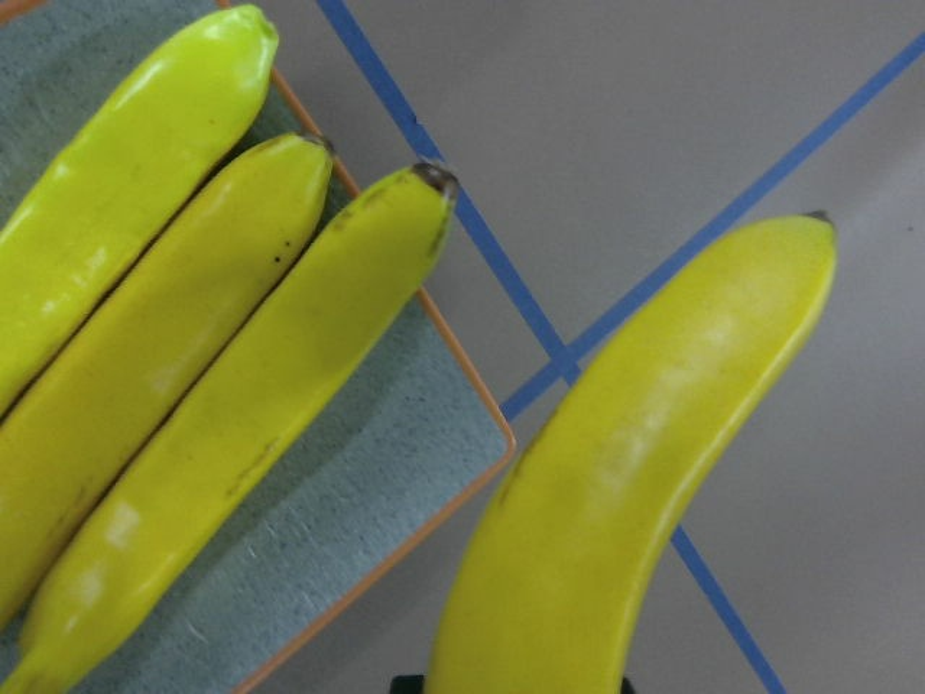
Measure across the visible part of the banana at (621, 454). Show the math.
Physical span ~ 2.9 cm
Edges: (551, 417), (693, 493)
Span in pixels = sqrt((693 - 551)**2 + (493 - 417)**2) = 161 px
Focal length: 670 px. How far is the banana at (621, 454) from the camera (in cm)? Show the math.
Depth = focal length * physical span / span in pixels = 670 * 2.9 / 161 = 12.1 cm
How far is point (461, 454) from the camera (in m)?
0.255
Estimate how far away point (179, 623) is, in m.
0.228
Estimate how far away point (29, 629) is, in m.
0.187
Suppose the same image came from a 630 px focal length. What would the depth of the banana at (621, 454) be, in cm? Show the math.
Depth = focal length * physical span / span in pixels = 630 * 2.9 / 161 = 11.3 cm
